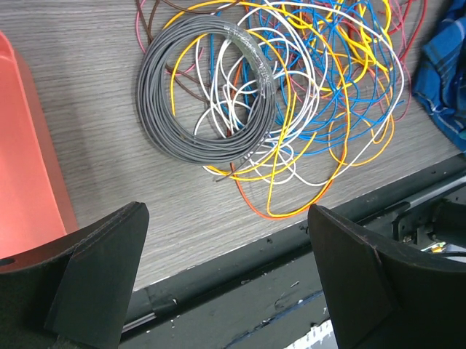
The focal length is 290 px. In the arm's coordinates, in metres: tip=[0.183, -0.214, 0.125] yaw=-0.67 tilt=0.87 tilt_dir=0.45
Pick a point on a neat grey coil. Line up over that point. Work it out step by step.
Neat grey coil: at (207, 94)
Where the gripper would land: (168, 183)
Offset right in the image ≈ 0.033 m
Offset up in the image ≈ 0.076 m
Image right, in the arm's axes = (cos(yaw), sin(yaw)) = (cos(-0.67), sin(-0.67)) = (0.784, -0.621)
Image up, in the arm's axes = (-sin(yaw), cos(yaw)) = (0.621, 0.784)
Move = offset right · image right + offset up · image up = 0.033 · (0.784, -0.621) + 0.076 · (0.621, 0.784) = (0.073, 0.039) m
Target = tip + move = (0.183, -0.214) + (0.073, 0.039) = (0.256, -0.175) m
Distance to move = √(0.073² + 0.039²) = 0.083 m
Already lined up (within 0.02 m)? 0.083 ≥ 0.02, so no
